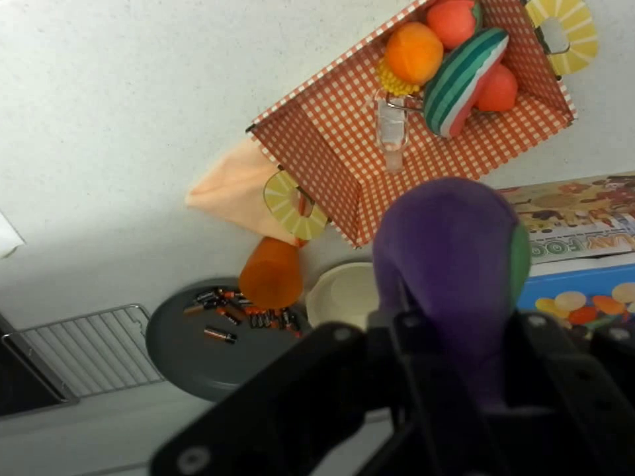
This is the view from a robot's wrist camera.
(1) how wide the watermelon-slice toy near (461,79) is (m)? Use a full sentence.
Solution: A grasp on the watermelon-slice toy near (461,79) requires a jaw opening of about 0.041 meters.
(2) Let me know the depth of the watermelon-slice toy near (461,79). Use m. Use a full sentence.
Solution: Relative to the camera, the watermelon-slice toy near (461,79) sits at a depth of 0.460 meters.
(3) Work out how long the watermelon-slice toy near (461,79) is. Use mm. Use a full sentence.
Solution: Measured along its longest side, the watermelon-slice toy near (461,79) is about 113 millimeters.
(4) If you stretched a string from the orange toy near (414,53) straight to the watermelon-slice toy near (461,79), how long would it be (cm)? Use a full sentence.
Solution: A string stretched from the orange toy near (414,53) to the watermelon-slice toy near (461,79) would measure 5.1 centimeters.
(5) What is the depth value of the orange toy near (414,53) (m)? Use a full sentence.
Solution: Looking through the camera, the orange toy near (414,53) is about 0.455 meters away.
